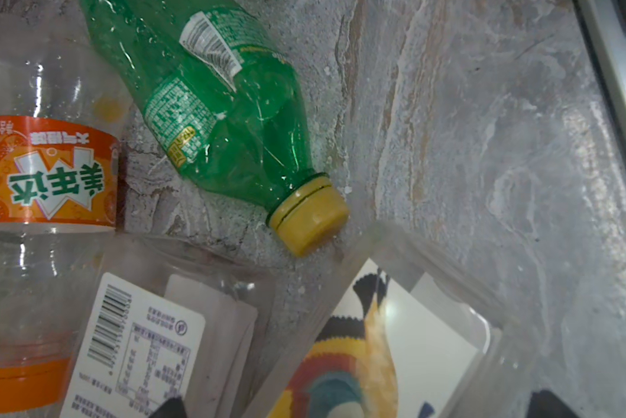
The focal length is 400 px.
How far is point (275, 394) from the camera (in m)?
0.116
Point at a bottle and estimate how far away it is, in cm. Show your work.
Position in the image: (198, 61)
Edges: (149, 127), (272, 44)
Size in the image = √((272 - 149)² + (127 - 44)²) = 148 px
Real size ≈ 6.4 cm
Distance from the camera = focal length × real size / size in the image = 400 × 6.4 / 148 = 17.3 cm
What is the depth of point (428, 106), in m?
0.176
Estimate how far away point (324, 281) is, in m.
0.177
